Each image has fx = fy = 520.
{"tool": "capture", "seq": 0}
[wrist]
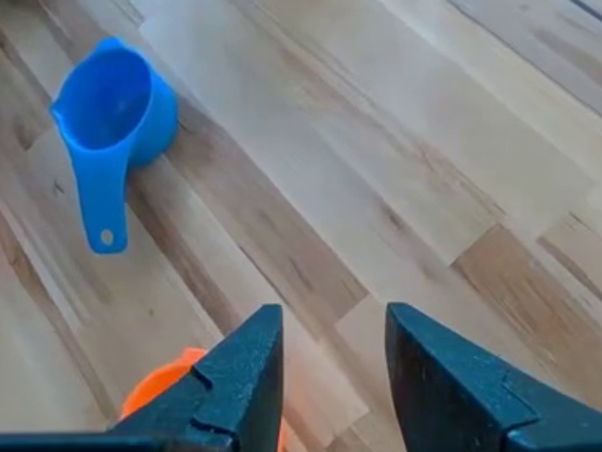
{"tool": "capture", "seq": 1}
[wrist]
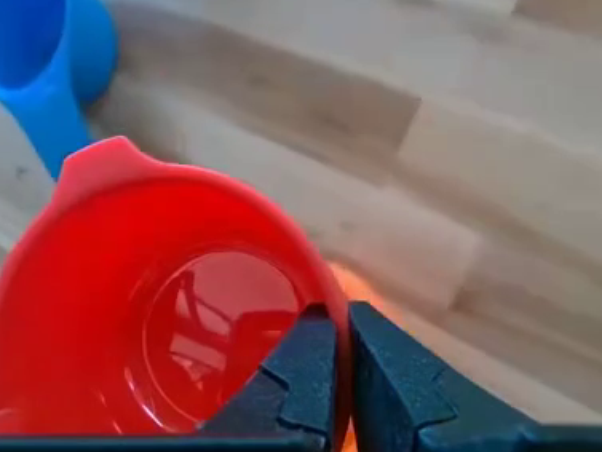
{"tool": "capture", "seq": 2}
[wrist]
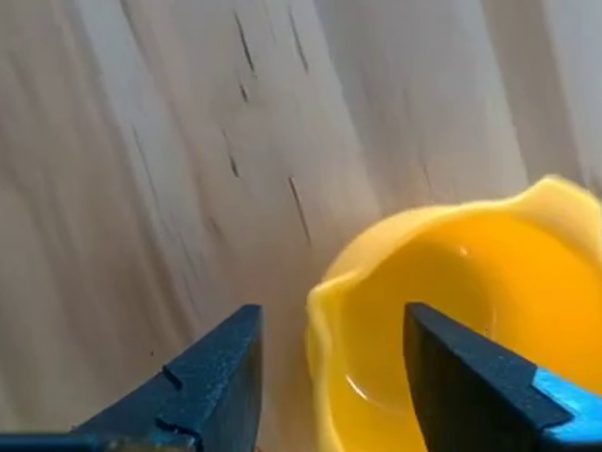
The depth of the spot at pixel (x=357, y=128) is 5.5 inches.
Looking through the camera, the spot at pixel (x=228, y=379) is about 2.7 inches away.
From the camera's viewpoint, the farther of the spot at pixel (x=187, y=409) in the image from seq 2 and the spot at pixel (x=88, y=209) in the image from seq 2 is the spot at pixel (x=88, y=209) in the image from seq 2.
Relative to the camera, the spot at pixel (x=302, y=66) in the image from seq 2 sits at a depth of 5.3 inches.
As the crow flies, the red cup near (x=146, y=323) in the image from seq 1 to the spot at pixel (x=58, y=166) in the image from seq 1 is 6.2 inches.
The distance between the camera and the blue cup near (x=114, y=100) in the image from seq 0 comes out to 15.3 inches.
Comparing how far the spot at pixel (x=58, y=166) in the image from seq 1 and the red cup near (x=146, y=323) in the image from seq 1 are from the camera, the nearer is the red cup near (x=146, y=323) in the image from seq 1.
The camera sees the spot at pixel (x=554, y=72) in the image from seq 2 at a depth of 5.8 inches.
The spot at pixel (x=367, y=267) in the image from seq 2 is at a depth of 4.1 inches.
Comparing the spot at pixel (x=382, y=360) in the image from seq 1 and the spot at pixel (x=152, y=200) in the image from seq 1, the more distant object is the spot at pixel (x=152, y=200) in the image from seq 1.
